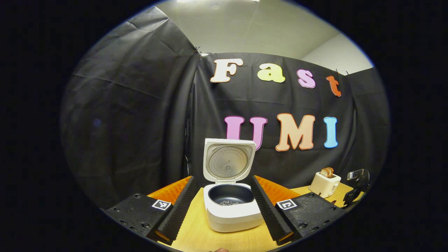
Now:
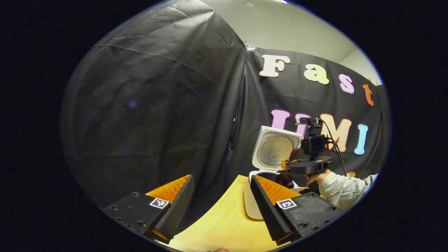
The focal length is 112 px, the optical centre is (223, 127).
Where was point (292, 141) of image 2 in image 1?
[243, 150]
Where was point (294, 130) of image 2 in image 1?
[250, 135]
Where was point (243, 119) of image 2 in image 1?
[194, 131]
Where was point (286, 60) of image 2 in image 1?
[239, 62]
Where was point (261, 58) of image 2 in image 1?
[214, 64]
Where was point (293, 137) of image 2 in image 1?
[244, 146]
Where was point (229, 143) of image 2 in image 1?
[185, 157]
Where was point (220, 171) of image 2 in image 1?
hidden
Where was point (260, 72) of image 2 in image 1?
[211, 79]
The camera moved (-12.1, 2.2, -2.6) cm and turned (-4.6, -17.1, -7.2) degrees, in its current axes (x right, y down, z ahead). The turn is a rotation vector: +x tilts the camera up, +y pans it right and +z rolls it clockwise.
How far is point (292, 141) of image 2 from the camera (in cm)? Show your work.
Match in image 1: (243, 150)
Lens distortion: too large to triangulate
Depth ≈ 47.5 cm
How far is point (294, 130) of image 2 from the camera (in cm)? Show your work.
Match in image 1: (250, 135)
Lens distortion: too large to triangulate
Depth ≈ 74.8 cm
